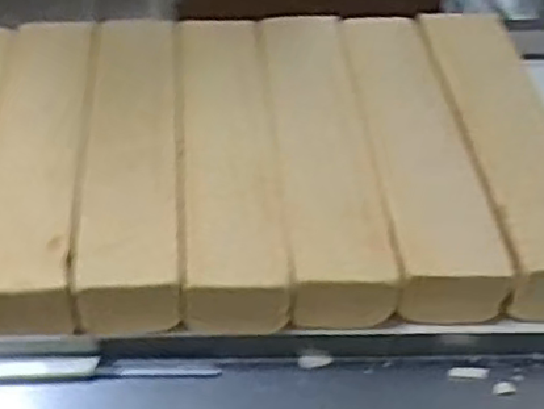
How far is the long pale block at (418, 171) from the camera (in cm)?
70.4
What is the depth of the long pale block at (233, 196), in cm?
69.2
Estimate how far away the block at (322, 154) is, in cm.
70.0
